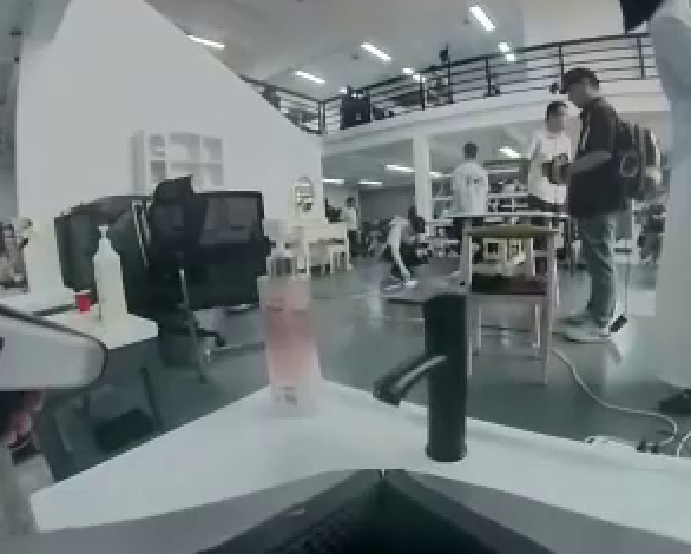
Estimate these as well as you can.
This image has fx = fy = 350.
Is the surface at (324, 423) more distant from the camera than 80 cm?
no
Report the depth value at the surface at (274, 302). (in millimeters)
About 451 mm.
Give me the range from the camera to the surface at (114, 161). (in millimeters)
Somewhere near 3230 mm.
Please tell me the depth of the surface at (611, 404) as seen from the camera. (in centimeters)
Somewhere near 116.5 cm.
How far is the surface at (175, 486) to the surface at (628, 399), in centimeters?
Approximately 161.4 cm.
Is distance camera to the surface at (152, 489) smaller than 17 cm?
no
